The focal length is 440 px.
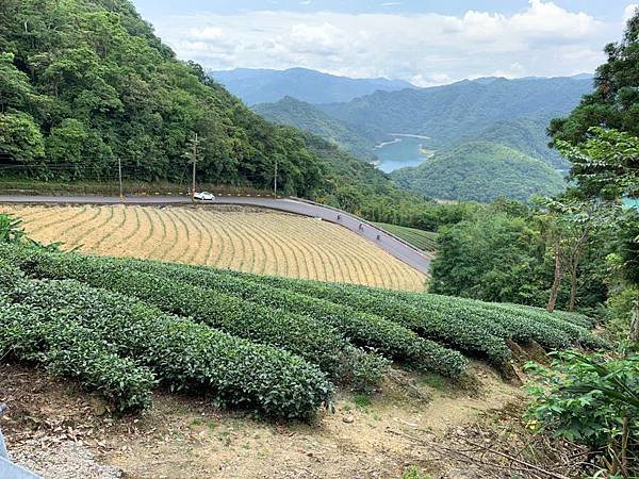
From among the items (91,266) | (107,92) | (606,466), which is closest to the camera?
(606,466)

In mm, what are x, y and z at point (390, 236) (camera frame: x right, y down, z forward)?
(6891, -259, 42875)

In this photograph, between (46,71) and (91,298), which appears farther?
(46,71)

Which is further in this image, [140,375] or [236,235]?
[236,235]

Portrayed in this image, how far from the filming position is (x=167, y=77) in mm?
47750

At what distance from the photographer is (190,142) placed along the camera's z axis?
43781mm

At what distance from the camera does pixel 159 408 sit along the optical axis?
4.46 m

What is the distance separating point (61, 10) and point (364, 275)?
38.4 metres

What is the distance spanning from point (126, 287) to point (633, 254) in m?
8.59

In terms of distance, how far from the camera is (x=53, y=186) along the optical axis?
33000 millimetres

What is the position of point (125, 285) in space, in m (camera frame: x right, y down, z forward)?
(-3.07, 0.73, 6.96)

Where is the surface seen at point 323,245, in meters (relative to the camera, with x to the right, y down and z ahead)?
(0.29, 0.45, 33.81)

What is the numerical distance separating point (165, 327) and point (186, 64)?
69.9 meters

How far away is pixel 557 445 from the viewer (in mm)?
3246

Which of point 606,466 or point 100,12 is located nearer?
point 606,466

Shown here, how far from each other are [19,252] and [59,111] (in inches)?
1306

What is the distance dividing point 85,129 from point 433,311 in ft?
119

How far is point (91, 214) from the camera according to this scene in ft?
94.0

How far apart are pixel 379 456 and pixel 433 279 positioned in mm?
23752

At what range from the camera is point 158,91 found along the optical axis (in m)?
42.6

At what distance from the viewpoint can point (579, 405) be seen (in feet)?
9.25

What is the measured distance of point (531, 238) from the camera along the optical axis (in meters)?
24.1

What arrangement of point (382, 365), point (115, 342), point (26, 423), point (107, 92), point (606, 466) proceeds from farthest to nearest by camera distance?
point (107, 92)
point (382, 365)
point (115, 342)
point (26, 423)
point (606, 466)
